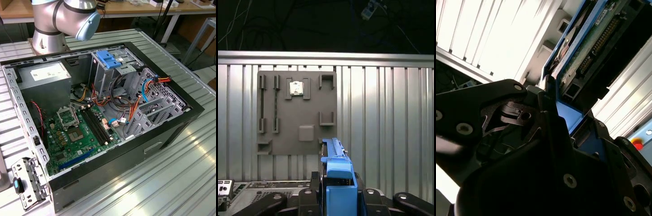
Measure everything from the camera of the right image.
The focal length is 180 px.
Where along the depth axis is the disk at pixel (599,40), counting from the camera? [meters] Around 0.113 meters.
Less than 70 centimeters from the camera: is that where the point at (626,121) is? Yep.
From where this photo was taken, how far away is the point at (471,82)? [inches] Around 55.9 inches.
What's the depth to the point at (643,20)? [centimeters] Around 10.1 centimeters.
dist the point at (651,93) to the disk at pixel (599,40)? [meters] Around 0.446 meters.
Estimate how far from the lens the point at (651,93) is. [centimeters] Around 47.6 centimeters.
